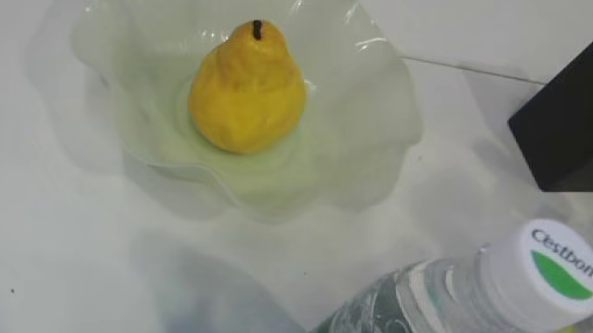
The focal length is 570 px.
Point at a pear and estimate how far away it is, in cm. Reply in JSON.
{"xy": [246, 90], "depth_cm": 32.9}
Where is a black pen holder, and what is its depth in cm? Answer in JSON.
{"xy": [581, 128], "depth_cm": 43.1}
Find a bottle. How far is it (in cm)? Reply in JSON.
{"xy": [423, 331], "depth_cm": 19.7}
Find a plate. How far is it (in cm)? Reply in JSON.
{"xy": [375, 121], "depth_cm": 39.6}
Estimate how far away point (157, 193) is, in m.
0.346
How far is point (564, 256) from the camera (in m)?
0.172
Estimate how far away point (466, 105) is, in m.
0.483
